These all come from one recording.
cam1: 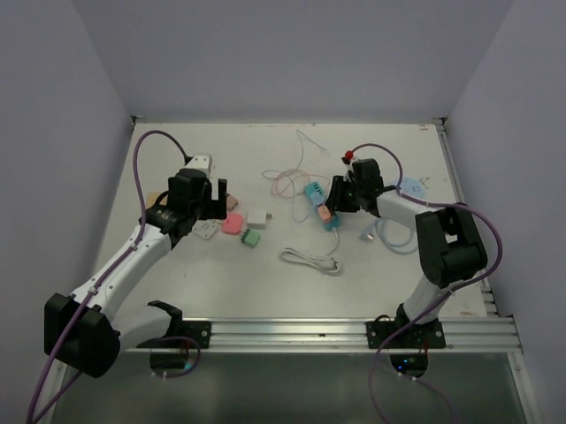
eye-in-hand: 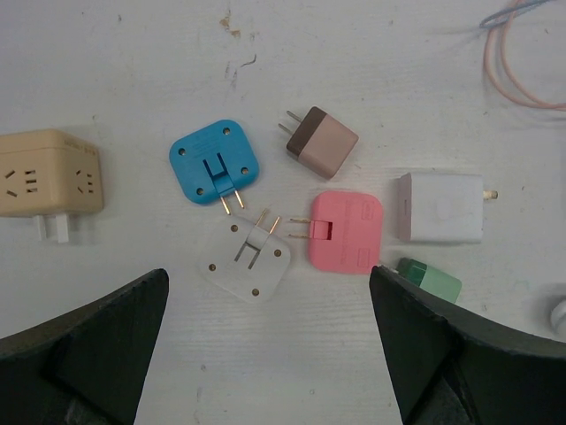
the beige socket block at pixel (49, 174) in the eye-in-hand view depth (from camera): 23.7 centimetres
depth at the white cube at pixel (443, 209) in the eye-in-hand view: 25.8 centimetres
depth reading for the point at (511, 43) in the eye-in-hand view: 29.3 centimetres
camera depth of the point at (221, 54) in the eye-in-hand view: 29.5 centimetres
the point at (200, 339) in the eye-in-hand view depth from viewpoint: 28.8 centimetres
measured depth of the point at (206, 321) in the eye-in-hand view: 28.8 centimetres
